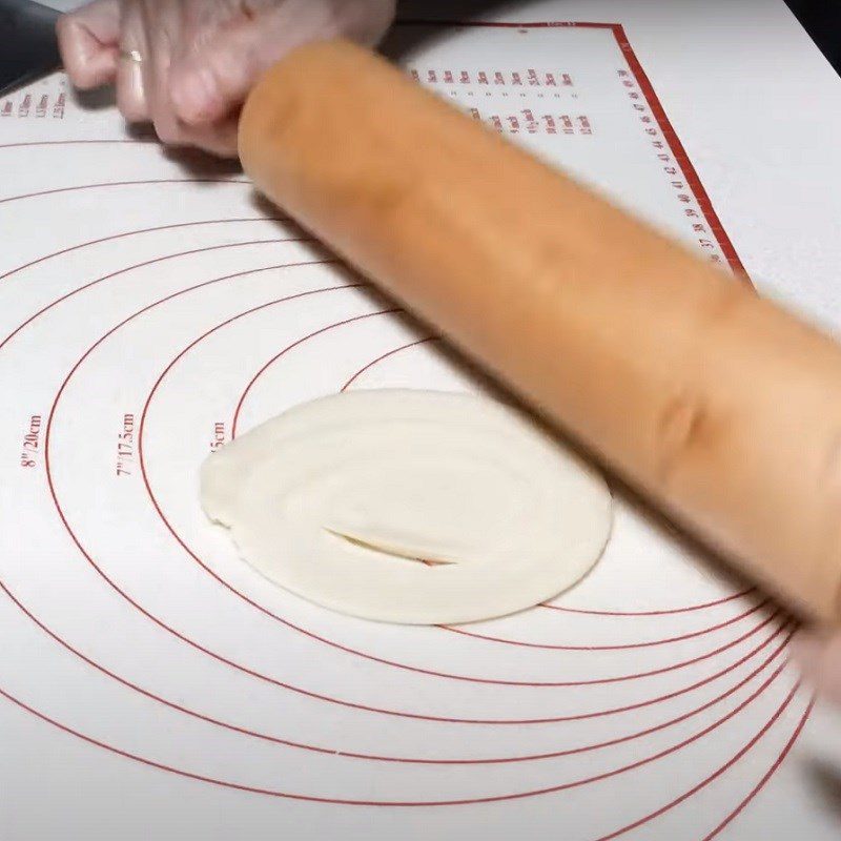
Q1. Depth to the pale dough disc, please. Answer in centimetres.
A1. Approximately 43cm.

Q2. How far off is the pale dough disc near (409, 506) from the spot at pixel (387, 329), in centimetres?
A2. Approximately 9cm.

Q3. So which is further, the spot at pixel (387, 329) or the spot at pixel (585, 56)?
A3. The spot at pixel (585, 56).

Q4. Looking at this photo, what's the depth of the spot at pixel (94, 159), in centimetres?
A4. Approximately 56cm.

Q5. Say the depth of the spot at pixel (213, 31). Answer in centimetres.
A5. Approximately 54cm.

